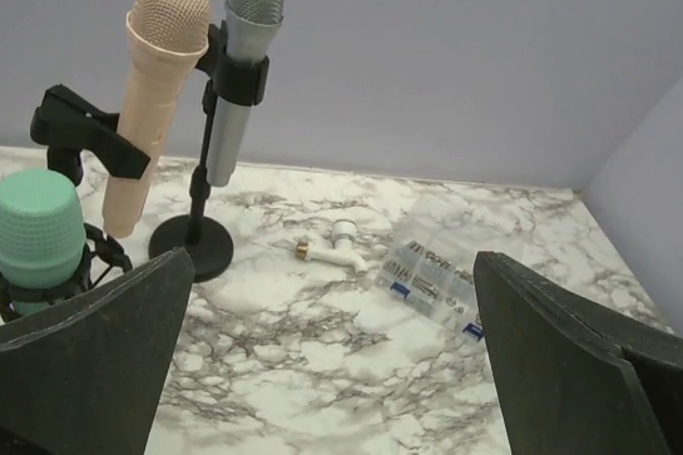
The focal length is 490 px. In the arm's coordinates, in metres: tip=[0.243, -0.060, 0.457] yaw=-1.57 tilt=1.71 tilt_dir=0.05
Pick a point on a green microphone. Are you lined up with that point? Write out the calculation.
Green microphone: pixel (36, 233)
Spot straight below the gripper: below the picture
Offset right in the picture ≈ -0.131 m
Offset up in the picture ≈ 0.074 m
Picture right, in the arm's axes = (cos(yaw), sin(yaw)) = (cos(-1.57), sin(-1.57)) = (0.001, -1.000)
Picture up, in the arm's axes = (-sin(yaw), cos(yaw)) = (1.000, 0.001)
Move = offset right × picture right + offset up × picture up = -0.131 × (0.001, -1.000) + 0.074 × (1.000, 0.001) = (0.074, 0.131) m
Target = tip + move = (0.243, -0.060) + (0.074, 0.131) = (0.317, 0.071) m
Length of the move = √(0.074² + 0.131²) = 0.150 m
Lined up (within 0.02 m)? 0.150 ≥ 0.02, so no
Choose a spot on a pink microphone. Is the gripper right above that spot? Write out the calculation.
Pink microphone: pixel (168, 20)
Spot straight below the gripper: below the picture
Offset right in the picture ≈ -0.101 m
Offset up in the picture ≈ 0.186 m
Picture right, in the arm's axes = (cos(yaw), sin(yaw)) = (cos(-1.57), sin(-1.57)) = (0.001, -1.000)
Picture up, in the arm's axes = (-sin(yaw), cos(yaw)) = (1.000, 0.001)
Move = offset right × picture right + offset up × picture up = -0.101 × (0.001, -1.000) + 0.186 × (1.000, 0.001) = (0.186, 0.101) m
Target = tip + move = (0.243, -0.060) + (0.186, 0.101) = (0.429, 0.041) m
Length of the move = √(0.186² + 0.101²) = 0.212 m
Lined up (within 0.02 m)? 0.212 ≥ 0.02, so no
